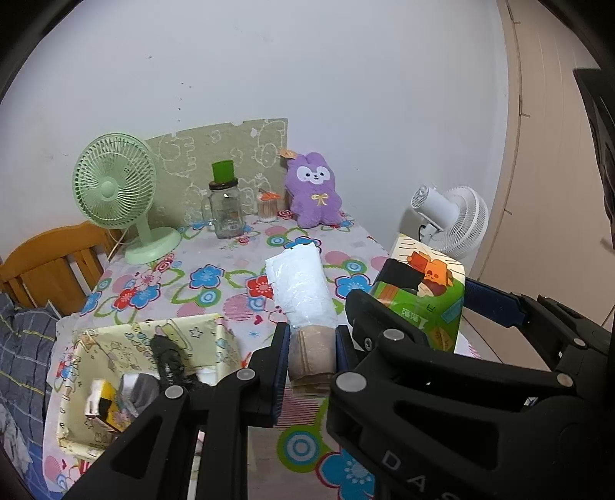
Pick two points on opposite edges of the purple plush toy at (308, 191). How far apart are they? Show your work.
Actual span ≈ 11.7 cm
Edges: (292, 195), (335, 186)
Span in pixels = sqrt((335 - 292)^2 + (195 - 186)^2) = 44 px
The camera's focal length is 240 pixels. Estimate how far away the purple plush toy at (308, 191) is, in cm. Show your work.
Depth = focal length * actual span / span in pixels = 240 * 11.7 / 44 = 63.8 cm
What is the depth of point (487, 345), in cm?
107.2
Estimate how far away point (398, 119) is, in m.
0.634
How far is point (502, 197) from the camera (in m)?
0.852
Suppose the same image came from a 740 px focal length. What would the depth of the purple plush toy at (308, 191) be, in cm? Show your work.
Depth = focal length * actual span / span in pixels = 740 * 11.7 / 44 = 196.8 cm
